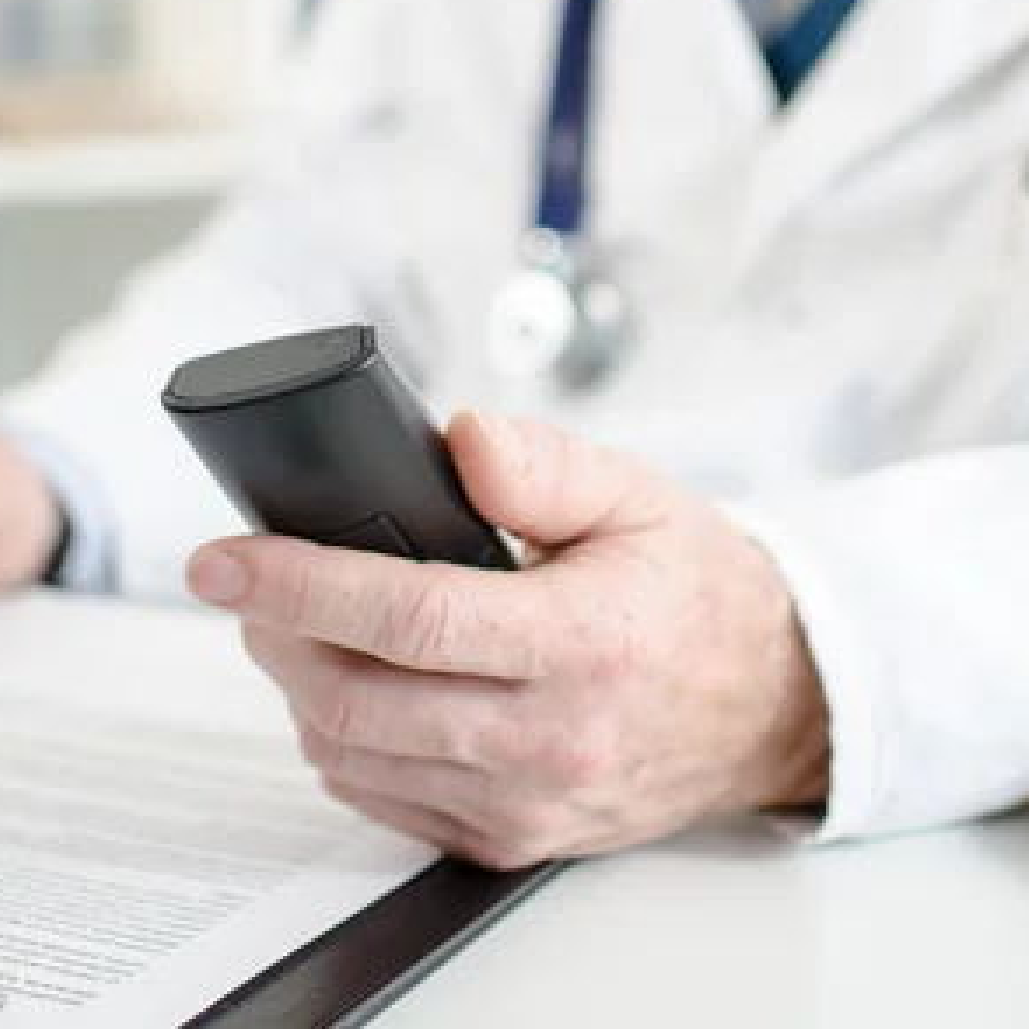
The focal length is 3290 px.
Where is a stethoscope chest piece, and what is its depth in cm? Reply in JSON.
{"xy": [561, 316], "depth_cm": 123.4}
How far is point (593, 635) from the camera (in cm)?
80.1
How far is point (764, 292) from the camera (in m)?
1.192
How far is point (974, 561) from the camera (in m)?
0.874
